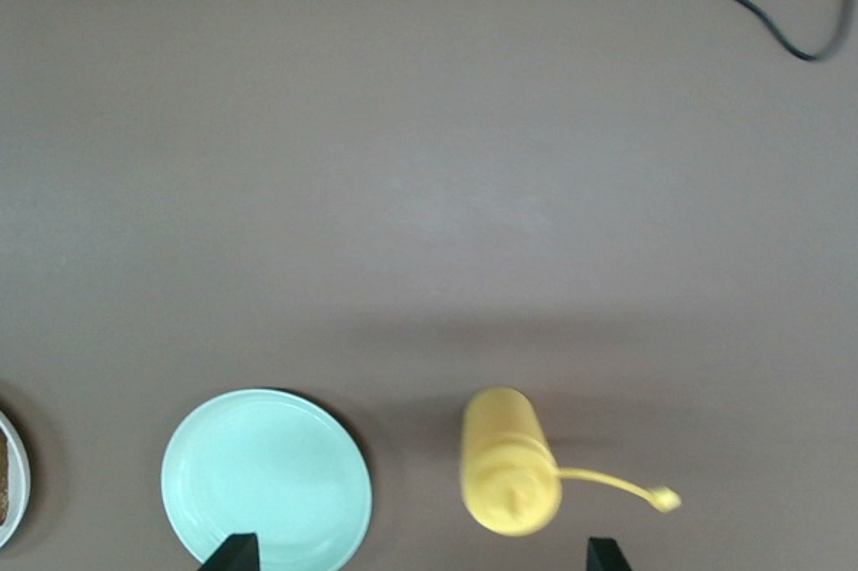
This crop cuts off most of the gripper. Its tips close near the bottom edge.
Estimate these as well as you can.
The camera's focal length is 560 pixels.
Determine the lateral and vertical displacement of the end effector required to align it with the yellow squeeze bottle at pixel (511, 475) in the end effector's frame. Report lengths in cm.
The alignment correction needed for the yellow squeeze bottle at pixel (511, 475) in the gripper's own frame is 4.2 centimeters to the right and 4.2 centimeters down.
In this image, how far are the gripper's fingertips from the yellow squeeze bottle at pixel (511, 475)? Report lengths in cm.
Looks like 19.5 centimeters.
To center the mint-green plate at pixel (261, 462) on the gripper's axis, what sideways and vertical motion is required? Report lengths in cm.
To line the gripper up with the mint-green plate at pixel (261, 462) in its own frame, it should move 18.0 centimeters to the left and 9.1 centimeters down.
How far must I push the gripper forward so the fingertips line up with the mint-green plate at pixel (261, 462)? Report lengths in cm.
The mint-green plate at pixel (261, 462) is 36.2 centimeters ahead.
